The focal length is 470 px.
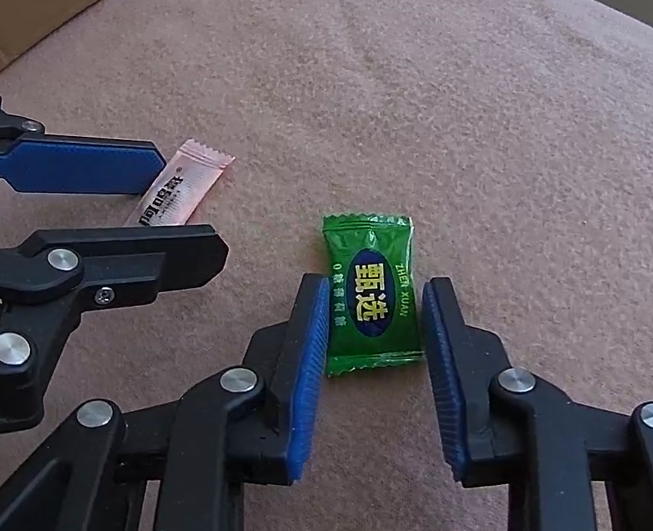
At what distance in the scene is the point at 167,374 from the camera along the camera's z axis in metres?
0.13

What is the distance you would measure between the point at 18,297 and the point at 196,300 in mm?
62

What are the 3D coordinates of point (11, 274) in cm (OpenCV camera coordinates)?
(-6.2, 0.5, 7.9)

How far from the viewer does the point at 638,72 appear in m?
0.15

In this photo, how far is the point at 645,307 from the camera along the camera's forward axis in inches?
4.52

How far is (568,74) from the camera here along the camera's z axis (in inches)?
5.93

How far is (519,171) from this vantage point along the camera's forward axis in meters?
0.14

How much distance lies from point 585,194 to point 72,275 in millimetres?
142

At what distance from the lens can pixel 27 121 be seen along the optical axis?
0.12 meters

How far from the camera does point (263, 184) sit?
0.488 feet

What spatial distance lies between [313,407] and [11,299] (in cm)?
6.3

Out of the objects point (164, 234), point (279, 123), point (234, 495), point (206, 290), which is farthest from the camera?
point (279, 123)

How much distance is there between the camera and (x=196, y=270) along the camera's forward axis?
12.4cm

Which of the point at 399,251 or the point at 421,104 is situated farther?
the point at 421,104

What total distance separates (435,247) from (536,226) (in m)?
0.03

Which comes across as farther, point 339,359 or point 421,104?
point 421,104

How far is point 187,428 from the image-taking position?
72 mm

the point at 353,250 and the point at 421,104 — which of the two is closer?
the point at 353,250

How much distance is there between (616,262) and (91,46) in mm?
239

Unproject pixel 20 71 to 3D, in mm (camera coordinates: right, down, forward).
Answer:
(-165, -91, 196)

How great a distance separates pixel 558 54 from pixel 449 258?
0.10m

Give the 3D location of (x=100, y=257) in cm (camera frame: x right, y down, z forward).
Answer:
(-5.3, 0.0, 10.2)

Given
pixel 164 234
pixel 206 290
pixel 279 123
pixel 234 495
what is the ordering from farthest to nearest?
pixel 279 123 > pixel 206 290 > pixel 164 234 > pixel 234 495
